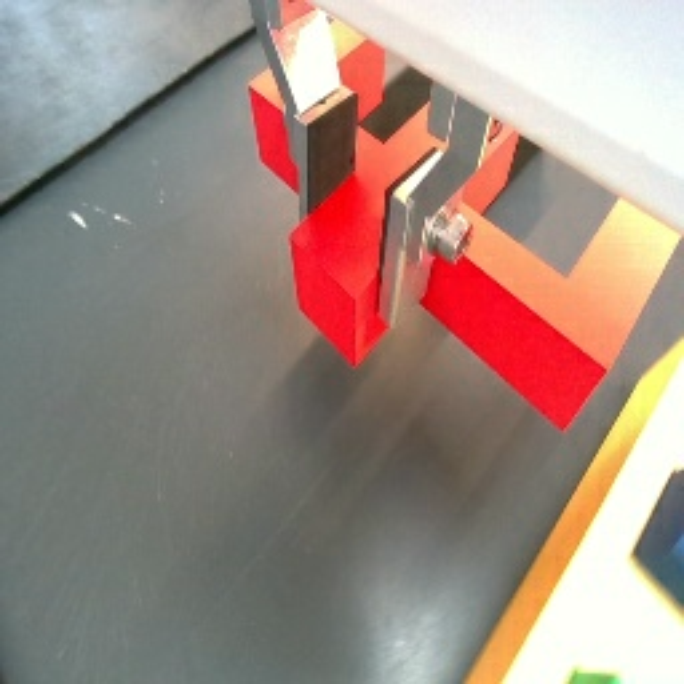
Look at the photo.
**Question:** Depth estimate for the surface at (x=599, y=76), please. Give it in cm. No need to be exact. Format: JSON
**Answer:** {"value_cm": 6}

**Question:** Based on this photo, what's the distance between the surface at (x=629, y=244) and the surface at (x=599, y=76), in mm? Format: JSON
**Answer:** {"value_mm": 109}

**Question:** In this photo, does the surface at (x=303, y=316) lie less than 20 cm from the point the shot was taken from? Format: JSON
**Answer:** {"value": false}

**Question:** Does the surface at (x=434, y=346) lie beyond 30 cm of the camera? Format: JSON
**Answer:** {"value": false}

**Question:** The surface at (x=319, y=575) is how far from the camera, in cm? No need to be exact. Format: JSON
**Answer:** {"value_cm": 20}

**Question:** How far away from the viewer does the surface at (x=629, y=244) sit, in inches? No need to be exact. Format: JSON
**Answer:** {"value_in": 6}

